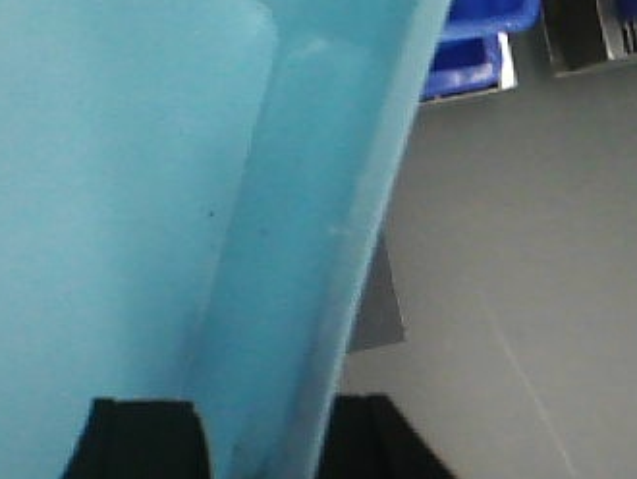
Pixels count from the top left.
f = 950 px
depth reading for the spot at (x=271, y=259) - 137 millimeters
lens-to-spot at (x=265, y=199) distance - 155 millimeters
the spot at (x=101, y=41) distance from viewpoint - 187 millimeters
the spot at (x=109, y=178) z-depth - 185 millimeters
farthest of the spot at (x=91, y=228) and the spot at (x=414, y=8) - the spot at (x=91, y=228)
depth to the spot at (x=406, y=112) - 105 millimeters
